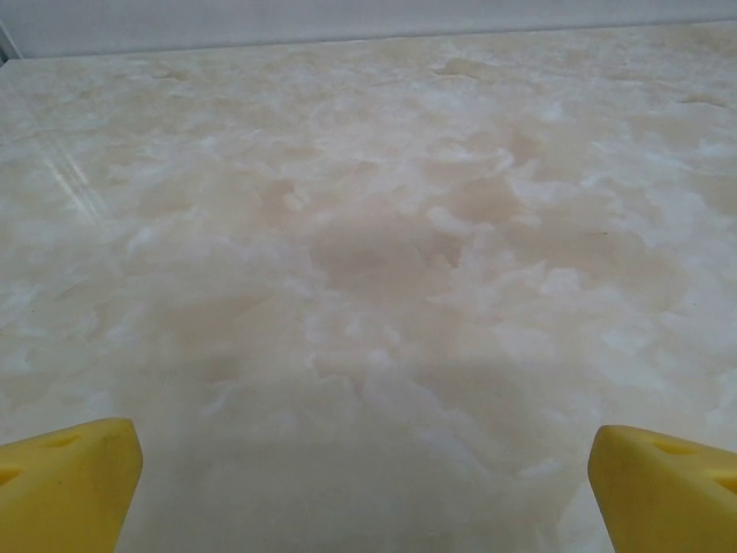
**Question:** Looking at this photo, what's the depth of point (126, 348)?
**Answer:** The distance between the lens and point (126, 348) is 0.190 metres.

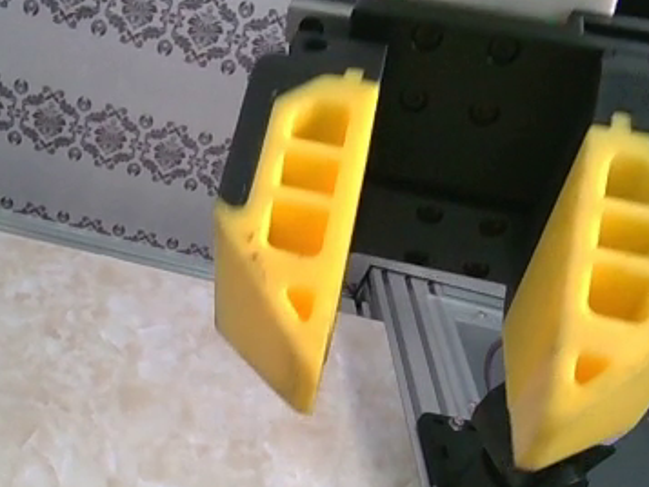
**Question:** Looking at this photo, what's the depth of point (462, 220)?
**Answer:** The distance between the lens and point (462, 220) is 0.186 metres.

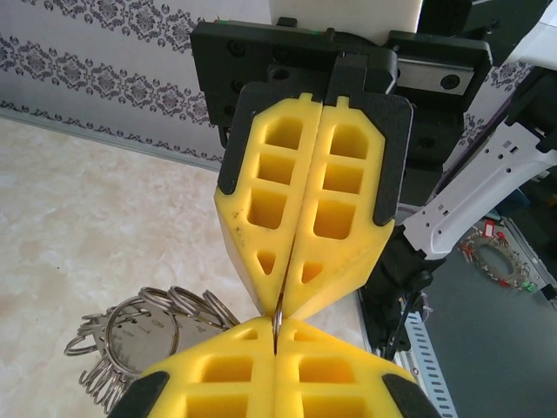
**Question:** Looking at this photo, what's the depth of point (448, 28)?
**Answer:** The distance between the lens and point (448, 28) is 0.173 metres.

